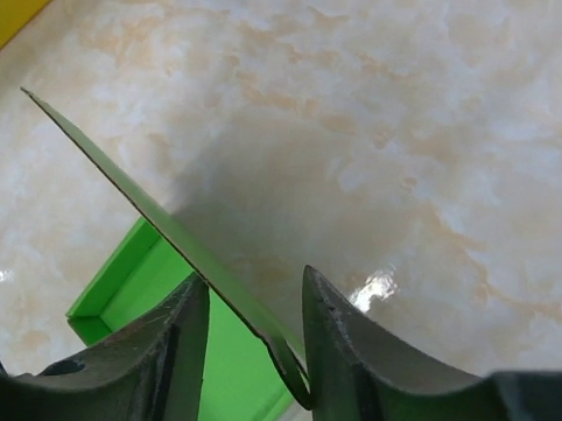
Pixel <140, 117> appears at a camera distance of 30 centimetres.
Pixel <292, 300> has a depth from the camera of 24 centimetres.
Relative to the camera, pixel <199, 79> sits at a depth of 29 centimetres.
In this image, the depth of pixel <553, 125> is roughly 22 centimetres.
The z-distance from the camera to pixel <93, 406> is 4 centimetres.
Along the camera's viewing axis, pixel <213, 114> is 29 centimetres out.
